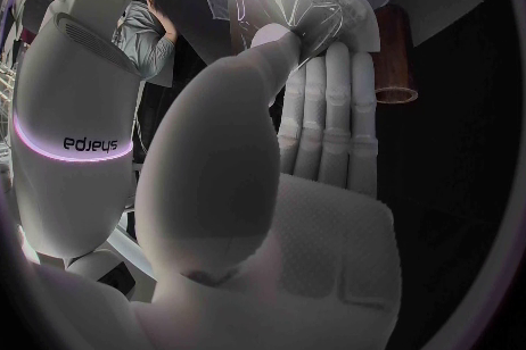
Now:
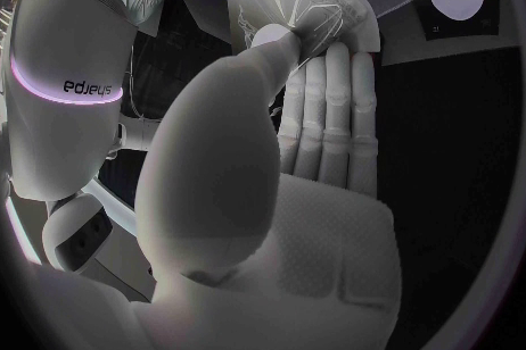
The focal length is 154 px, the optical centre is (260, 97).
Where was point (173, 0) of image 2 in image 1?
[184, 49]
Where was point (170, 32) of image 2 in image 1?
[185, 80]
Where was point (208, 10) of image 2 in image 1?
[216, 48]
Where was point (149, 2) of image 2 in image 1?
[160, 55]
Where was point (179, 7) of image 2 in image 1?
[190, 55]
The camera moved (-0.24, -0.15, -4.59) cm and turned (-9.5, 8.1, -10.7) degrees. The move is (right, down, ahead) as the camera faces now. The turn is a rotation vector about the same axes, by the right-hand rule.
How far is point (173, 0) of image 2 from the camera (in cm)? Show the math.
In image 1: (184, 49)
Lens distortion: too large to triangulate
Depth by eye ≈ 131.0 cm
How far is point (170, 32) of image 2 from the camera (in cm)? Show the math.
In image 1: (185, 80)
Lens distortion: too large to triangulate
Depth by eye ≈ 133.9 cm
